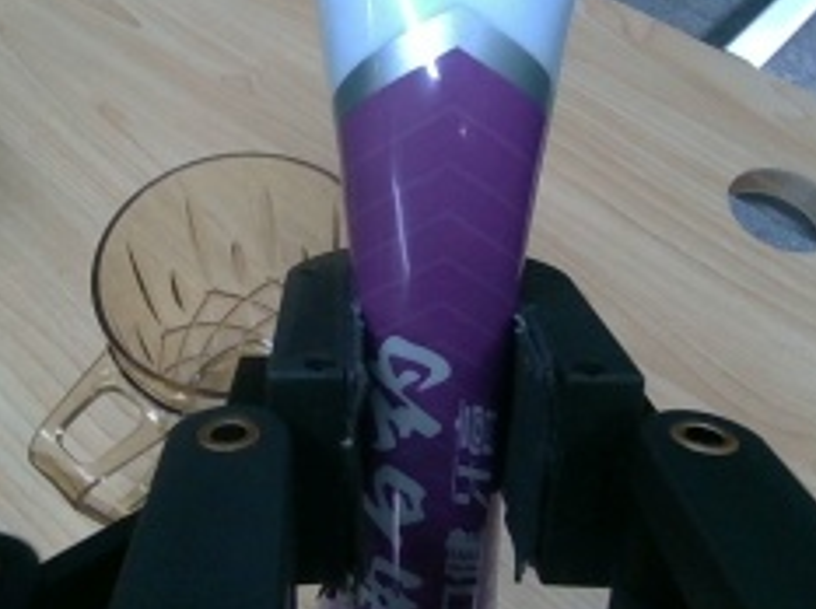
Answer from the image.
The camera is 26.0 cm above the table.
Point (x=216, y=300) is 3.4 cm above the table.
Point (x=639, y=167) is 0.0 cm above the table.
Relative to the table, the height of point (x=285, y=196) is 8.5 cm.
